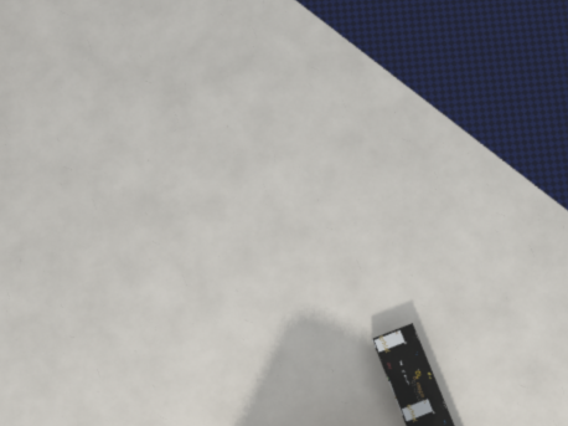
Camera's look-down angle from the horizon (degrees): 73 deg
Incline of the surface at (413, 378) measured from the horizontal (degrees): 0 deg
